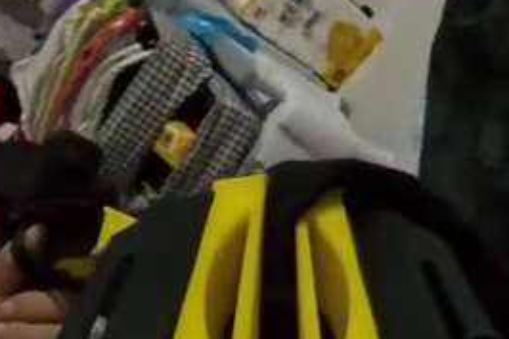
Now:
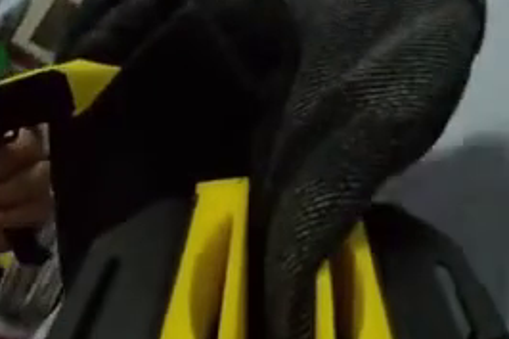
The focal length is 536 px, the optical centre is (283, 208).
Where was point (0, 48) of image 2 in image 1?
out of view
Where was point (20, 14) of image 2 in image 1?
out of view
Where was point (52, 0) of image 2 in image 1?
out of view
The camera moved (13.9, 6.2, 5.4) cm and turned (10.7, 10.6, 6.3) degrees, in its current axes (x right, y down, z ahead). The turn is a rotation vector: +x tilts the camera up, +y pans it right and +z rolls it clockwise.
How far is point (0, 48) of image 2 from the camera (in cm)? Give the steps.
Same point in image 1: out of view, so can't triangulate
Depth by eye ≈ 152.5 cm
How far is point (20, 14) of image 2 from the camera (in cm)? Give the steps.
Same point in image 1: out of view, so can't triangulate
Depth by eye ≈ 159.6 cm
